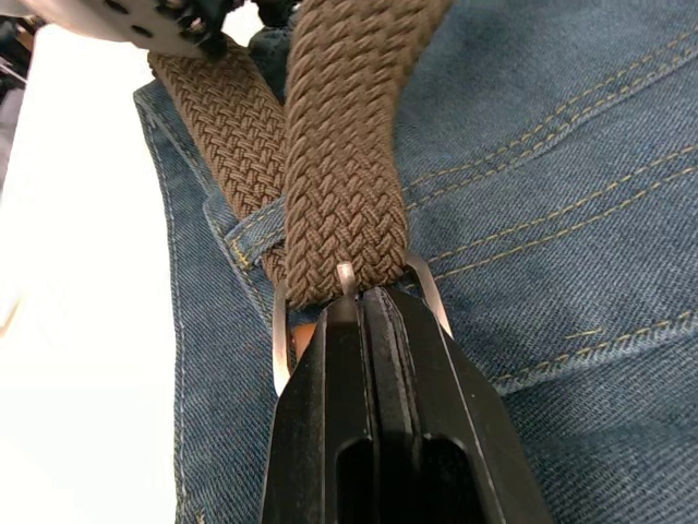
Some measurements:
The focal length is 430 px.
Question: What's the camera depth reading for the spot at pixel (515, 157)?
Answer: Approx. 13.3 cm

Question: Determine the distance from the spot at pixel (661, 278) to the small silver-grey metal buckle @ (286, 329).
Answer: Approx. 8.6 cm

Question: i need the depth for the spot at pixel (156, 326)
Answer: Approx. 16.8 cm

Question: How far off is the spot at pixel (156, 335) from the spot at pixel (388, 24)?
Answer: Approx. 13.6 cm

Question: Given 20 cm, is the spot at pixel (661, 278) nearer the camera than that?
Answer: Yep

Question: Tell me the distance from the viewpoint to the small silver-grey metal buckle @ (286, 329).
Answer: Approx. 9.8 cm

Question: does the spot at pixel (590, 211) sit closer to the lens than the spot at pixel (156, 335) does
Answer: Yep

